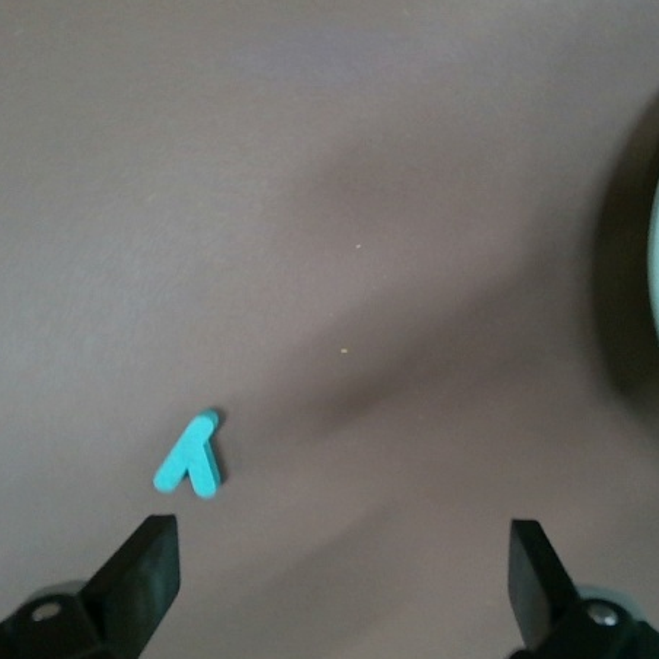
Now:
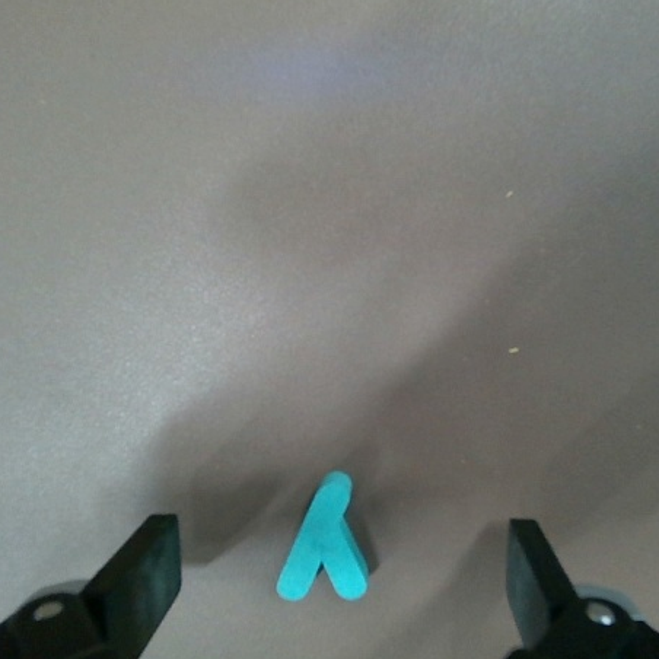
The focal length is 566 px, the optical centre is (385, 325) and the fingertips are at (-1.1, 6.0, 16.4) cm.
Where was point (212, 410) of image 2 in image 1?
[128, 353]
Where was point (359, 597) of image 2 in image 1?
[210, 496]
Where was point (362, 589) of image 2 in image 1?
[213, 492]
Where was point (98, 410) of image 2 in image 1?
[46, 338]
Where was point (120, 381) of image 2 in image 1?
[65, 321]
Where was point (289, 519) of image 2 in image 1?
[170, 437]
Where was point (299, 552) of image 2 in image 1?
[172, 459]
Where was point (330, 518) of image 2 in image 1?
[197, 440]
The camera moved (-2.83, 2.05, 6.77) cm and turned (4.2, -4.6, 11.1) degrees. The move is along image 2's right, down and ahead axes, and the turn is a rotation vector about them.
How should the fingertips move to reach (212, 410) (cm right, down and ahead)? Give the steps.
Same point in image 1: (128, 353)
Lens distortion: small
Corrected for the turn = (128, 353) rotated by (-4.2, 4.6, -11.1) degrees = (192, 437)
Disparity in y = 437 − 410 = 27 px
Pixels from centre = 437 − 325 = 112 px
Depth = (focal length × move down − pixels from centre × move ahead) ÷ disparity = (566 × 2.05 − 112 × 6.77) ÷ 27 = (1160.3 − 758.24) ÷ 27 = 402.06 ÷ 27 = 14.9 cm
Right of the camera = (x − centre x) × depth ÷ focal length = (212 − 385) × 14.9 ÷ 566 = -4.6 cm
Down from the camera = (y − centre y) × depth ÷ focal length = (410 − 325) × 14.9 ÷ 566 = 2.2 cm
Offset = (right, down, depth) − fingertips = (-4.6, 2.2, 14.9) − (-1.1, 6.0, 16.4) = (-3.5, -3.8, -1.5) cm
Would the fingertips close on that exact spot? no
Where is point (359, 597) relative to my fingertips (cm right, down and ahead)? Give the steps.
Same point in image 1: (210, 496)
Lens distortion: small
Corrected for the turn = (210, 496) rotated by (-4.2, 4.6, -11.1) degrees = (295, 565)
Disparity in x = 295 − 359 = -64 px
Pixels from centre = 295 − 385 = -90 px
Depth = (focal length × move right − pixels from centre × move ahead) ÷ disparity = (566 × (-2.83) − (-90) × 6.77) ÷ (-64) = (-1601.78 − (-609.3)) ÷ (-64) = -992.48 ÷ (-64) = 15.5 cm
Right of the camera = (x − centre x) × depth ÷ focal length = (359 − 385) × 15.5 ÷ 566 = -0.7 cm
Down from the camera = (y − centre y) × depth ÷ focal length = (597 − 325) × 15.5 ÷ 566 = 7.4 cm
Offset = (right, down, depth) − fingertips = (-0.7, 7.4, 15.5) − (-1.1, 6.0, 16.4) = (0.4, 1.4, -0.9) cm
Would the fingertips close on that exact spot? maybe
